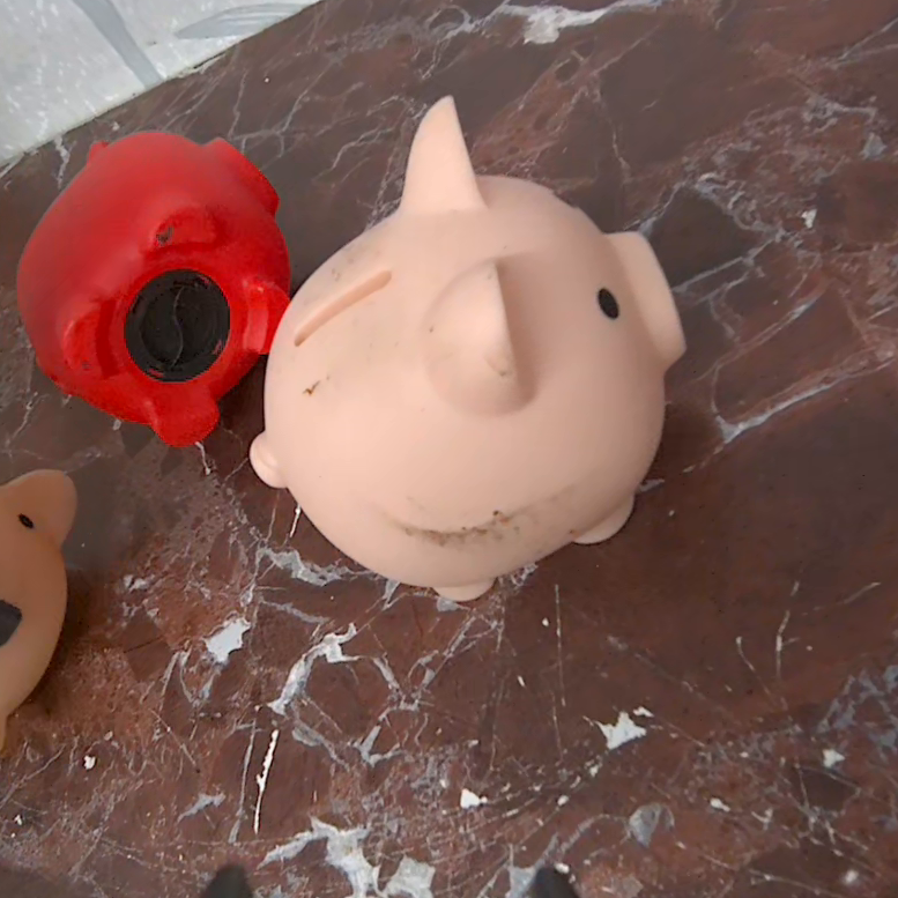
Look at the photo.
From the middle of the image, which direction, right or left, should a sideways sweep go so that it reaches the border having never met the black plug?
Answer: right
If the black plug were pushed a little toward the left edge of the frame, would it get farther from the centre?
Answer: yes
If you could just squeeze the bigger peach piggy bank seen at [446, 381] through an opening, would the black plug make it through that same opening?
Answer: yes
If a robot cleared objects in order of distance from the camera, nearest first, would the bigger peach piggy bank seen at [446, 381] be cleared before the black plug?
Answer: yes
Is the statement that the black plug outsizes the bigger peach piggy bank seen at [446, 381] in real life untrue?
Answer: yes
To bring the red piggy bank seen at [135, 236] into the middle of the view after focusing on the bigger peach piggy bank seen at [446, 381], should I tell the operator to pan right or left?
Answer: left
